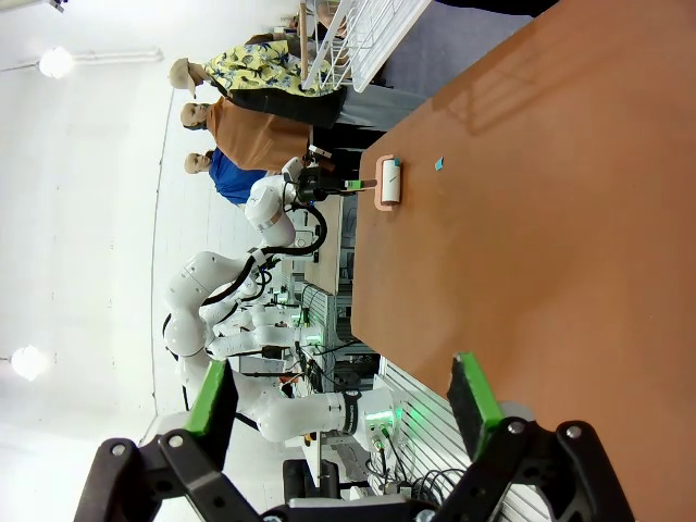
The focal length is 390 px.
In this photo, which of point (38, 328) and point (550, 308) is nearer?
point (550, 308)

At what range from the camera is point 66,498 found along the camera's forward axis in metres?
2.258

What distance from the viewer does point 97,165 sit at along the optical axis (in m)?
2.999

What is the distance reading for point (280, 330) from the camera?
219.3 centimetres

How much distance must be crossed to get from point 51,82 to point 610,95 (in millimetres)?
4470

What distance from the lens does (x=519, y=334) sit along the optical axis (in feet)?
1.706

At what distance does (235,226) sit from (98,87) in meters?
2.026

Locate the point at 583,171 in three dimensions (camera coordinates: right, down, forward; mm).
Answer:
(283, -118, 407)

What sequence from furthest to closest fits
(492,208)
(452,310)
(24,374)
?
(24,374) > (452,310) > (492,208)

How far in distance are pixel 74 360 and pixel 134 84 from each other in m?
2.657

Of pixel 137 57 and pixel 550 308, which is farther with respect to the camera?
pixel 137 57

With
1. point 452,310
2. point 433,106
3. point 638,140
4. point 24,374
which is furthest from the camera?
point 24,374

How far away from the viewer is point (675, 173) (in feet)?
0.898

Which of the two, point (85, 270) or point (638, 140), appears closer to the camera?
point (638, 140)

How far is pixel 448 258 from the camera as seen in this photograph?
0.760 metres

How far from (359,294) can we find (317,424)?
1.777ft

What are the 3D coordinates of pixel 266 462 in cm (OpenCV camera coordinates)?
(-69.2, 164.0, 300.8)

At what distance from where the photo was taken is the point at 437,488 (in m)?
0.778

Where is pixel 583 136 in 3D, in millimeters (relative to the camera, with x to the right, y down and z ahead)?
(287, -162, 403)

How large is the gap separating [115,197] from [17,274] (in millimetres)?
1279

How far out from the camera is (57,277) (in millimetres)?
2898

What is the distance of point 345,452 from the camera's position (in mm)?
1920

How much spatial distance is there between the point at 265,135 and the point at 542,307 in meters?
1.722
